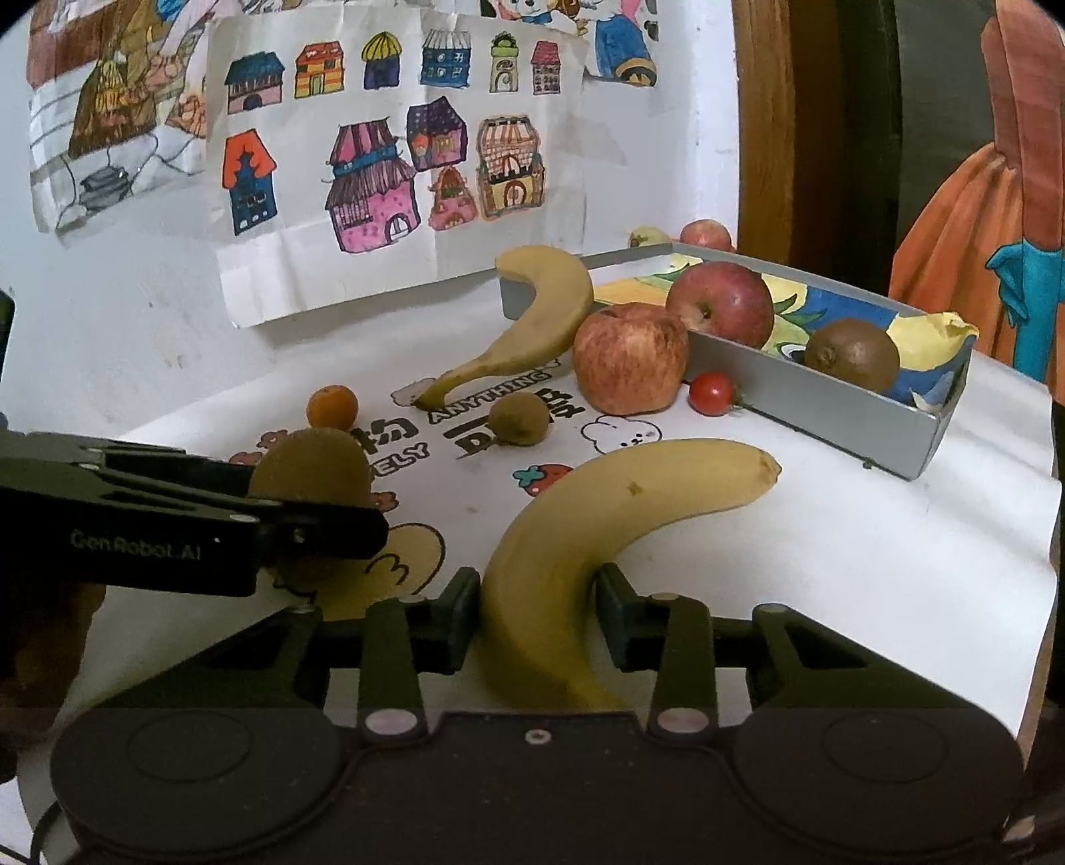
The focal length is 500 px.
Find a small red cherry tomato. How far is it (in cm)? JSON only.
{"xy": [711, 394], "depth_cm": 25.8}
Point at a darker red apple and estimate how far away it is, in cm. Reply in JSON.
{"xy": [704, 232], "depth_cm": 53.9}
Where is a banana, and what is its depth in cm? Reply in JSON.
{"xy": [626, 494], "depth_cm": 15.7}
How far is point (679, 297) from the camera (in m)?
0.283
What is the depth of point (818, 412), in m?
0.227
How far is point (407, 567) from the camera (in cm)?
18.5
